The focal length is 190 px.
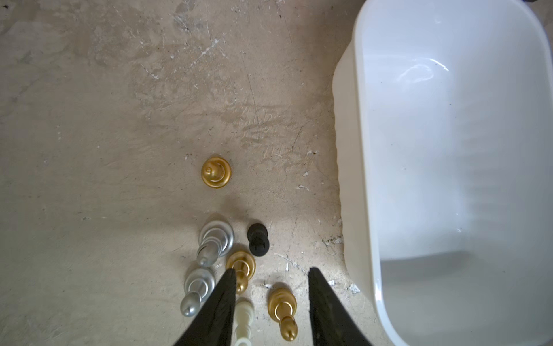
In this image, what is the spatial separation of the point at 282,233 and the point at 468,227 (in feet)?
0.628

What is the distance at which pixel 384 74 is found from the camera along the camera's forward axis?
198 millimetres

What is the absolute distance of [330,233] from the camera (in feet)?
0.608

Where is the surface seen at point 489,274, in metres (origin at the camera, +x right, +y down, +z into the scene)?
(0.194, 0.089, 0.175)

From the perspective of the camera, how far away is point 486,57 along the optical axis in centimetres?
17.4

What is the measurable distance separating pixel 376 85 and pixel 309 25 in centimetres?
8.8

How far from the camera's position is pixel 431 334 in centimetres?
13.7

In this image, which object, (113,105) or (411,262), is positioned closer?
(113,105)

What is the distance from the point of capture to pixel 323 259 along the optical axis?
18.3 centimetres

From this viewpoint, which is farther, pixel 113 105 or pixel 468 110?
pixel 468 110

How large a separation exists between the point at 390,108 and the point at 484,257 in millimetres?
159

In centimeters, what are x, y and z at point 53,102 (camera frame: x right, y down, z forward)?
(-18.4, -5.3, 16.1)

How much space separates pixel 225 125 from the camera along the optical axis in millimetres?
179

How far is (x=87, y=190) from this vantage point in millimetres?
160

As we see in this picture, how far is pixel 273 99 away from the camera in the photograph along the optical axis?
186 mm

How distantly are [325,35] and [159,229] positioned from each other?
0.233 meters

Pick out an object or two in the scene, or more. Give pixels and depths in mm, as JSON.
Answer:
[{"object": "gold pawn", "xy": [282, 308], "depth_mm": 161}]
